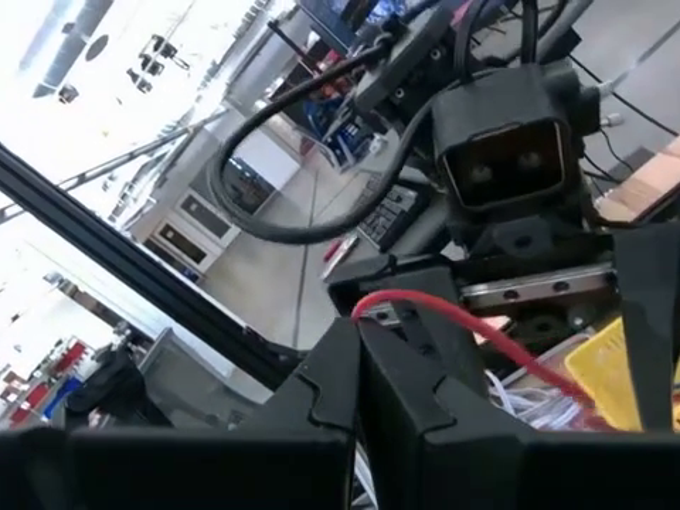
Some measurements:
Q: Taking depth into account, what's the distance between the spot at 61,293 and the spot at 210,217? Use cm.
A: 171.1 cm
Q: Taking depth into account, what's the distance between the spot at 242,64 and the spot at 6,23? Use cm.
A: 215.3 cm
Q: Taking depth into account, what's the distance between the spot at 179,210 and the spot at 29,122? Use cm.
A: 178.8 cm
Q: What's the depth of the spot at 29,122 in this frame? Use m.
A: 3.295 m
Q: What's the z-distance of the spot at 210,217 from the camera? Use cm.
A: 500.5 cm
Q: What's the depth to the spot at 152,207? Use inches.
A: 188.2 in
